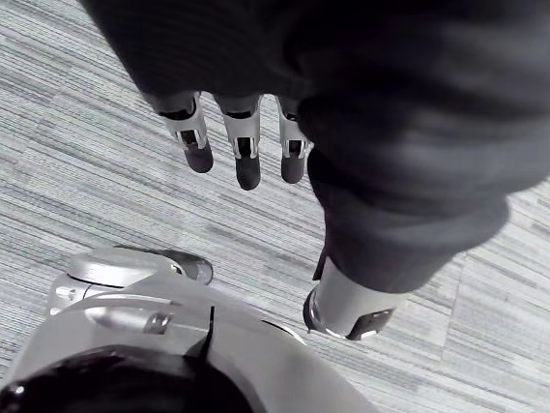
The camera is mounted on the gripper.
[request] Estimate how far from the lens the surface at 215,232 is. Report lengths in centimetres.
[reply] around 53.1 cm
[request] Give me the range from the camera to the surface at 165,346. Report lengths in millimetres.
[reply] around 85 mm
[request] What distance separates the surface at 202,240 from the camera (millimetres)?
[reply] around 525 mm
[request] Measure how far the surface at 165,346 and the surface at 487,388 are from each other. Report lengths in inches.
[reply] around 31.3 in
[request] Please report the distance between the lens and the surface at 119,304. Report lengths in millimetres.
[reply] around 115 mm
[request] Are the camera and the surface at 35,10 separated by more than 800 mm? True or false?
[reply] false
